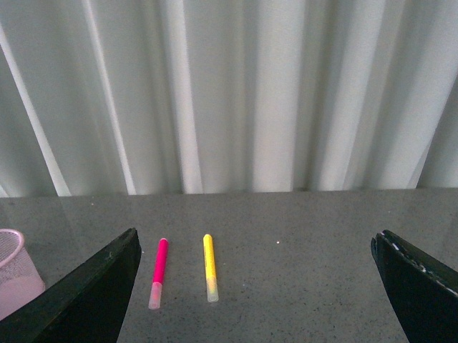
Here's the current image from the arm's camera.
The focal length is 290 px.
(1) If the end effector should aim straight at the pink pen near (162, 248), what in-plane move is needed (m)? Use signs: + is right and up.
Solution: (-0.123, -0.285)
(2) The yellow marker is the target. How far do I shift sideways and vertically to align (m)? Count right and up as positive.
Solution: (-0.038, -0.286)
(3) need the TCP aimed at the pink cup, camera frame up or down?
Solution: down
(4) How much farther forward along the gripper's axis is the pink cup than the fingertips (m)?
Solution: 0.182
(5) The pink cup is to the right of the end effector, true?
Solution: nope
